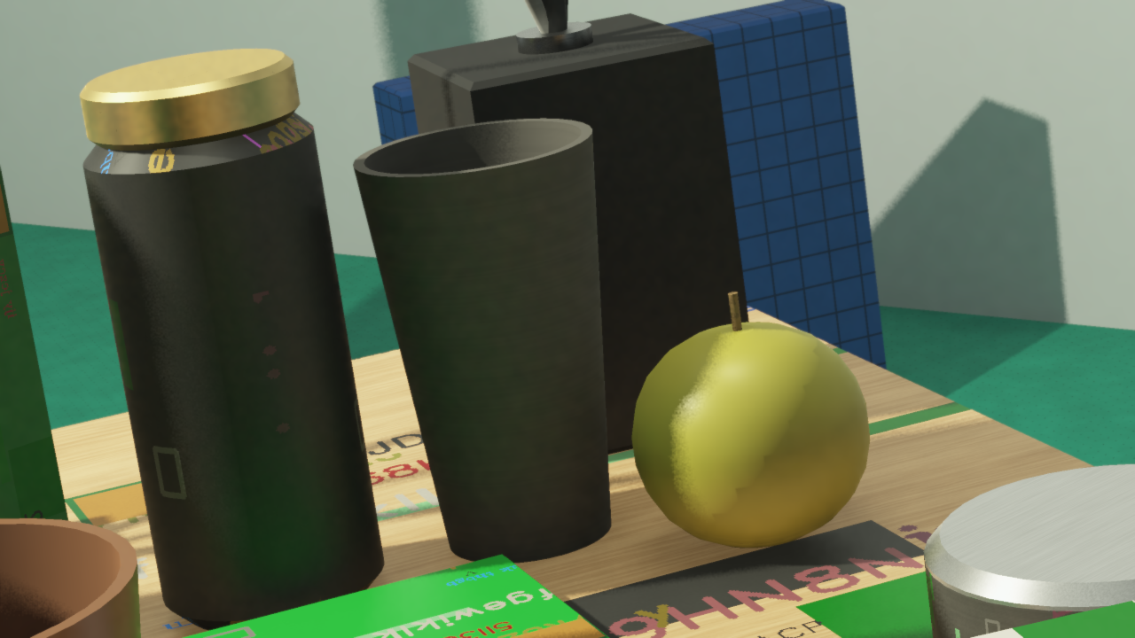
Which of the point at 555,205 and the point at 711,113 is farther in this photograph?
the point at 711,113

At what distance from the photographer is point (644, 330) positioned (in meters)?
0.87

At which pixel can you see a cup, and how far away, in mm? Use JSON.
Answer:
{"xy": [499, 326], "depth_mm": 774}

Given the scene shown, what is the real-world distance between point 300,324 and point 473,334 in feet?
0.16

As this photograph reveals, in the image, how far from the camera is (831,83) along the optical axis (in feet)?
10.19

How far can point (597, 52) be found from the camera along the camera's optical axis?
0.86 metres

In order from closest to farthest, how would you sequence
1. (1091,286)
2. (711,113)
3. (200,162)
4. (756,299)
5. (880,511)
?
(200,162)
(880,511)
(711,113)
(756,299)
(1091,286)

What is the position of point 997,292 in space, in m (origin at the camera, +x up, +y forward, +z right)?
(0.032, 3.575, 0.524)

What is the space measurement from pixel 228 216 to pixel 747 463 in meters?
0.15

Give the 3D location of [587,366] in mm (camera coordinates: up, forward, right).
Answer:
(-13, 792, 5)

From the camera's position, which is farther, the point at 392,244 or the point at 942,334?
the point at 942,334

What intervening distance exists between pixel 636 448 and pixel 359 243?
360.7cm

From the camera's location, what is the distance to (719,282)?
878mm

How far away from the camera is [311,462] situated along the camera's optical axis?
0.76m

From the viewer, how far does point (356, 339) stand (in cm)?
390.2

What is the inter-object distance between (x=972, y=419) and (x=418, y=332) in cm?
18.1

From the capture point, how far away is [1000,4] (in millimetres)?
3451

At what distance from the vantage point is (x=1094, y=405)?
3.20m
